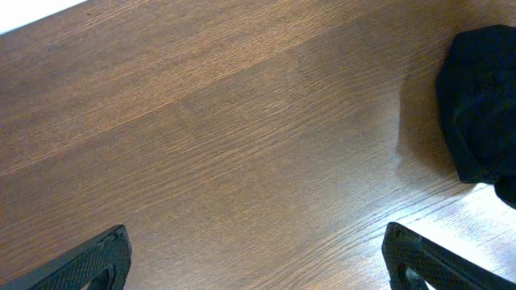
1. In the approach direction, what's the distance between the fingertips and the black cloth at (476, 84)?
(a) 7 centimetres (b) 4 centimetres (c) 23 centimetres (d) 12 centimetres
c
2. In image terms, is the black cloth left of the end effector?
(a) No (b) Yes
a
